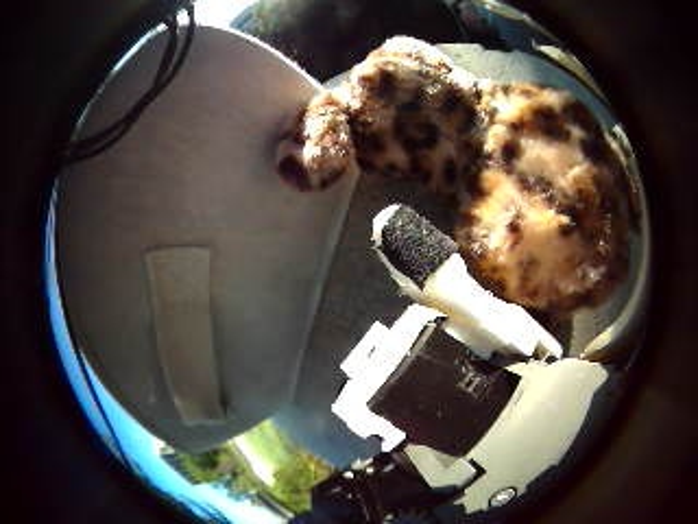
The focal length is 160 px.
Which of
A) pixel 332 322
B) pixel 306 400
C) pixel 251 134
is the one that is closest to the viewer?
pixel 251 134

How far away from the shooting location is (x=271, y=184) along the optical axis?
6.5 cm

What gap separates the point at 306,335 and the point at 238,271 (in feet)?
0.313

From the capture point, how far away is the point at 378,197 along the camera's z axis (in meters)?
0.105

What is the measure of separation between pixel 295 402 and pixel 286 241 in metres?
0.232

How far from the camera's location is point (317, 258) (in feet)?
0.360

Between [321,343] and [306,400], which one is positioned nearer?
[321,343]

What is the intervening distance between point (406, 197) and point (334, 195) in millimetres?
45

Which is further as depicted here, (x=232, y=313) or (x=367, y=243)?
(x=367, y=243)

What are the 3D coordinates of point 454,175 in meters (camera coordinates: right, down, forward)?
(0.037, -0.029, 0.048)

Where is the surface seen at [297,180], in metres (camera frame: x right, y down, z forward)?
(-0.017, -0.026, 0.050)

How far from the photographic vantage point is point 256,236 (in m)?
0.068

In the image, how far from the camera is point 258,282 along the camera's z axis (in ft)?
0.254

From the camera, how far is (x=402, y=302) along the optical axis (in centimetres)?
9.9

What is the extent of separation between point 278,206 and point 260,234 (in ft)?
0.050

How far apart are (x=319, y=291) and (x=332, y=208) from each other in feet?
0.209

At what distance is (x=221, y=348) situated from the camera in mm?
67

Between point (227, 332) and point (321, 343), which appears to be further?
point (321, 343)

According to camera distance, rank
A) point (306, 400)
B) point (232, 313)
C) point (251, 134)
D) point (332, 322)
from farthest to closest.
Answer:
point (306, 400) → point (332, 322) → point (232, 313) → point (251, 134)

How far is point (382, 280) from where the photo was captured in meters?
0.106

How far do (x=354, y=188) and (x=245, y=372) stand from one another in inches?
5.89

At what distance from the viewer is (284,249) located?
0.277ft

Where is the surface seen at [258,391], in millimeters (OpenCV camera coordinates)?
(-77, 114, 106)
